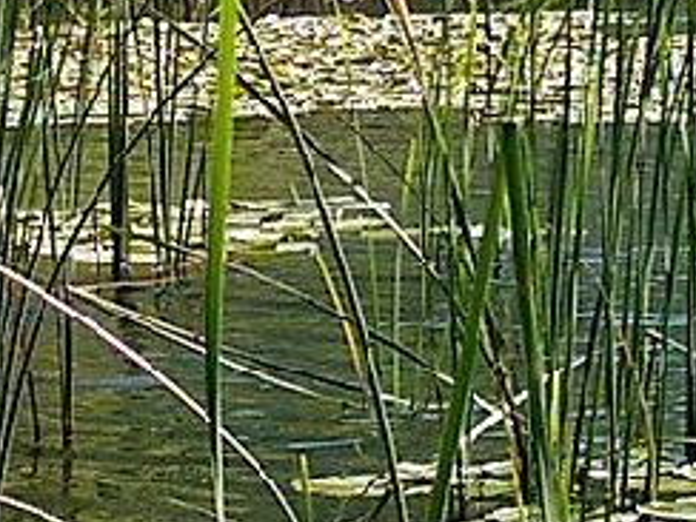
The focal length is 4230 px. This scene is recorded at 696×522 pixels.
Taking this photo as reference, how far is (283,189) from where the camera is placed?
1010cm

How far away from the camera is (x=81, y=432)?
6.07m

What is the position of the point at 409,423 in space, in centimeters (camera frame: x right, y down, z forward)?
(9, 24, 618)

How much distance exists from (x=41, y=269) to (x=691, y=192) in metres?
2.99

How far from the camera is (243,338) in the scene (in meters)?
7.37

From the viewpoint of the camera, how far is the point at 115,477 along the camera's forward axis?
18.5 feet

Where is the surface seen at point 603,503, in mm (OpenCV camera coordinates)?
(303, 288, 5032)

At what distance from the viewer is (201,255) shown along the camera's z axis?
8195mm

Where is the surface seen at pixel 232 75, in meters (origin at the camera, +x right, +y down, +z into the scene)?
(-0.07, -0.11, 2.47)

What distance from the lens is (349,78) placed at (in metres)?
13.2

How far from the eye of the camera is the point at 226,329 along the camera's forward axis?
298 inches

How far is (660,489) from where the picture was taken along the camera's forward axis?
5169mm

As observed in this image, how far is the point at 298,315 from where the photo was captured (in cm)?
772
